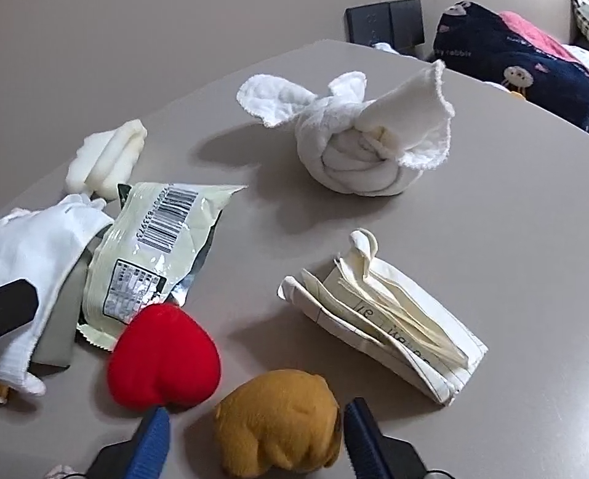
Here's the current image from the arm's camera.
Report the depth value at the spot at pixel (168, 382). approximately 5 inches
Tell me how far it is between the brown plush near (277, 425) and the spot at pixel (470, 377). If something is missing from the image, reply 'N/A'. approximately 3 inches
